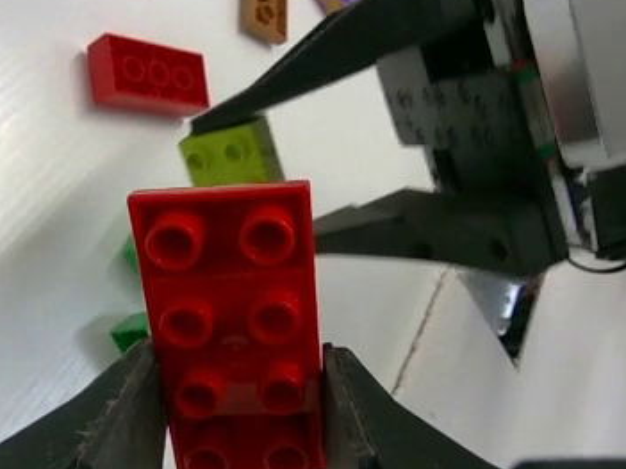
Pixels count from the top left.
From the viewpoint of this photo, pixel [330, 139] is 51 centimetres away.
Pixel [475, 61] has a depth from the camera of 23 centimetres.
As far as I can tell, pixel [423, 460] is 8 centimetres from the camera.
Pixel [420, 74] has a depth from the camera of 25 centimetres.
The 3D distance between pixel [420, 74] and pixel [214, 323] comes to 14 centimetres.
